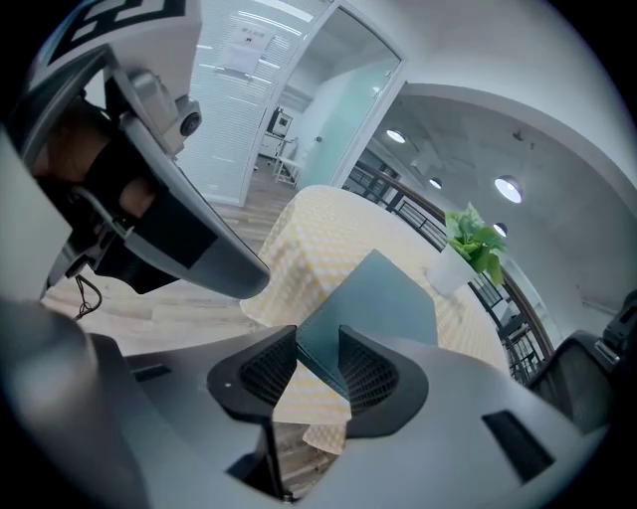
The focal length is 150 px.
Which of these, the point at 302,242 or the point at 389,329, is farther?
the point at 302,242

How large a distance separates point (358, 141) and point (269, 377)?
194.1cm

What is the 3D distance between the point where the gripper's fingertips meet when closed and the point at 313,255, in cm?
9.5

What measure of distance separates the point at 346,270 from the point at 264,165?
12.443ft

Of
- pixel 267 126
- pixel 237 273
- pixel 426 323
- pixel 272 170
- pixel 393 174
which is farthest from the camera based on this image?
pixel 393 174

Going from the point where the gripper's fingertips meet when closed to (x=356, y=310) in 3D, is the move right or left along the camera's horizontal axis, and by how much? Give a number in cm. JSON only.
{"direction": "right", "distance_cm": 4.6}

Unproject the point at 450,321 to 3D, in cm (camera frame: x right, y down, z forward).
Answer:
(27.1, 13.9, 23.0)

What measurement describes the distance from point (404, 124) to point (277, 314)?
5.011 metres

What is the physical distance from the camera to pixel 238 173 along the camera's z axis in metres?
1.285

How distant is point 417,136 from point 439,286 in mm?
5008

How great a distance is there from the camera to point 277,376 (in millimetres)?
74

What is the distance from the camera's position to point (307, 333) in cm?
10.4

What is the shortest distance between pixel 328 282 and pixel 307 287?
2.9 centimetres

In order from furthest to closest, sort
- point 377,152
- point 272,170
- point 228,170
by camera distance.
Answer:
point 377,152
point 272,170
point 228,170

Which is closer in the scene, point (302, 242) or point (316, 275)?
point (316, 275)

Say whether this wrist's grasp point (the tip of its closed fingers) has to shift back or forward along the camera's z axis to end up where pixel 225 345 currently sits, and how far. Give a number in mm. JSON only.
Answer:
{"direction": "back", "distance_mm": 47}

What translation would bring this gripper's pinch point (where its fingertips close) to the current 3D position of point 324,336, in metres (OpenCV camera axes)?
(0.013, 0.011, 0.001)

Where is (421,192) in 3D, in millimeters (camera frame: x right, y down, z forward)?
(3988, -2348, 4846)

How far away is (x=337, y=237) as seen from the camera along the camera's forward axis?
25.8 cm

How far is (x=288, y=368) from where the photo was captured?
87 millimetres

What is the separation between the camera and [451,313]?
258mm

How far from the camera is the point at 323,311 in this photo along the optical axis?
0.130 m

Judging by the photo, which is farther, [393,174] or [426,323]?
[393,174]

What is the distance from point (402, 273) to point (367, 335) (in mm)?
180

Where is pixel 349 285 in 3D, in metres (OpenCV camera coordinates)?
(0.035, 0.035, 0.160)

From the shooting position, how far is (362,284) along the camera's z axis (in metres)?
0.168

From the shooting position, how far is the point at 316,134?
2126 mm
